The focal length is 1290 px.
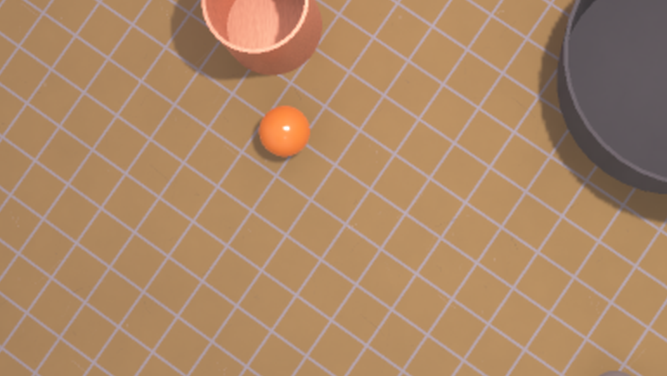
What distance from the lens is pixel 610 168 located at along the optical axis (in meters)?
1.038

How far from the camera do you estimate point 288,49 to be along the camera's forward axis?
1.038 meters

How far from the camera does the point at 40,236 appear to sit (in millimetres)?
1123

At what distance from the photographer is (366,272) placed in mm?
1093

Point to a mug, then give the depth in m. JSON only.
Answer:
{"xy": [262, 7], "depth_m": 1.118}

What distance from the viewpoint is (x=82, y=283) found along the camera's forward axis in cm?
111.6

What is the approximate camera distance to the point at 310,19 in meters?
1.042

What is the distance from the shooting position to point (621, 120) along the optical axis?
1.079 meters
